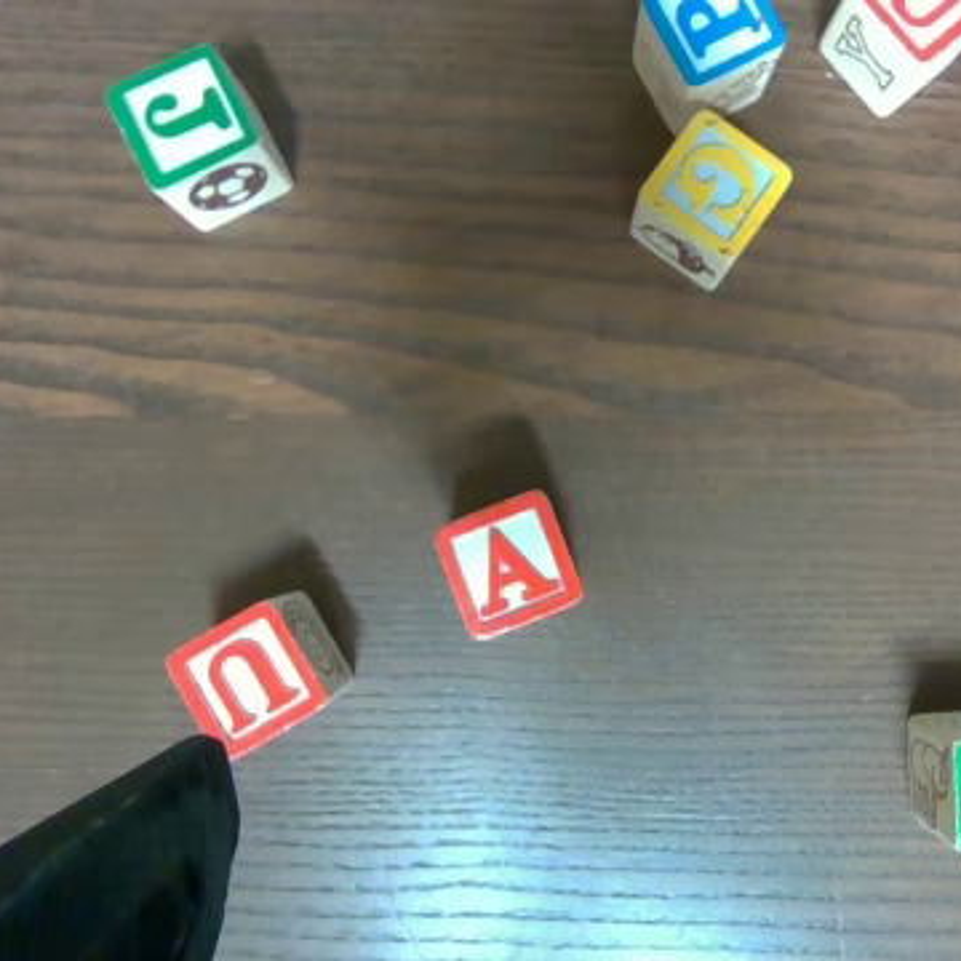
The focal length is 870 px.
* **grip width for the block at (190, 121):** 1.2 in.
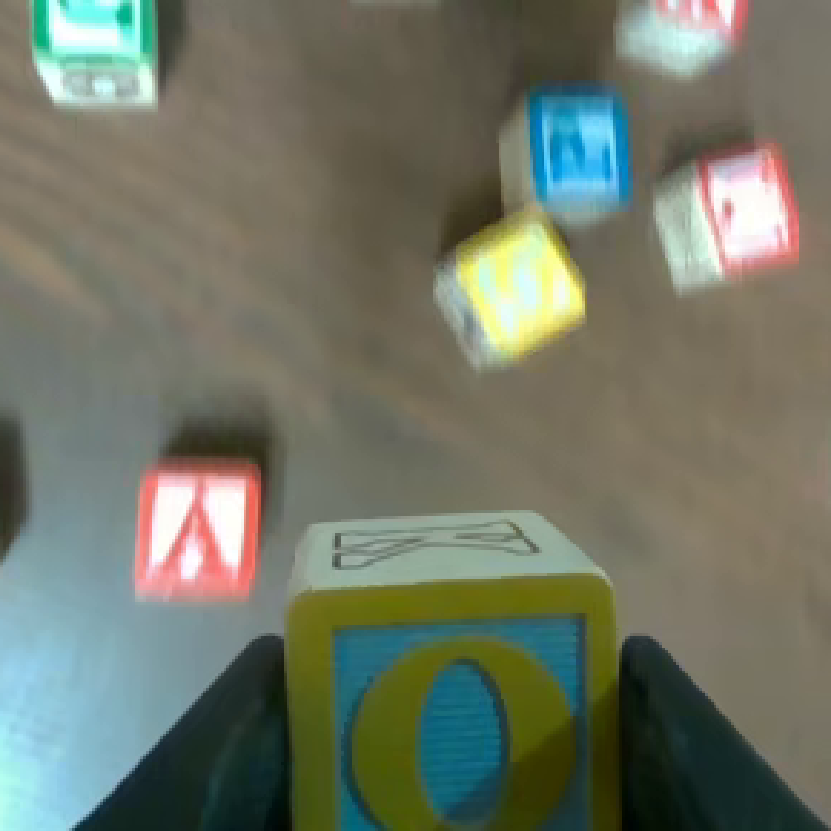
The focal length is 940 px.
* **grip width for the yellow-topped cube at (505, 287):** 1.6 in.
